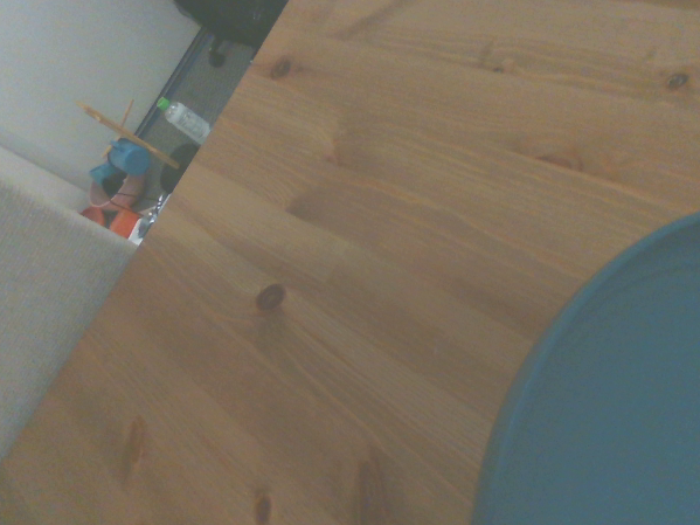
Q: Distance from camera: which is greater, pixel 642,132 or pixel 92,400?
1: pixel 92,400
2: pixel 642,132
A: 1: pixel 92,400
Q: what depth is pixel 291,23 at
1: 0.612m
2: 0.335m
A: 1: 0.612m
Q: Find the depth of pixel 145,0.
1: 1.064m
2: 2.079m
3: 0.544m
4: 0.279m
A: 2: 2.079m
Q: I'd like the distance from the camera to pixel 13,353.
1: 2.798m
2: 0.601m
3: 0.279m
4: 1.297m
A: 2: 0.601m
Q: Estimate the distance between the camera and pixel 96,232.
1: 0.620m
2: 2.037m
3: 1.124m
4: 0.342m
A: 1: 0.620m
Q: How far is pixel 96,232 to pixel 92,400?
1: 0.073m
2: 0.147m
3: 0.294m
A: 2: 0.147m
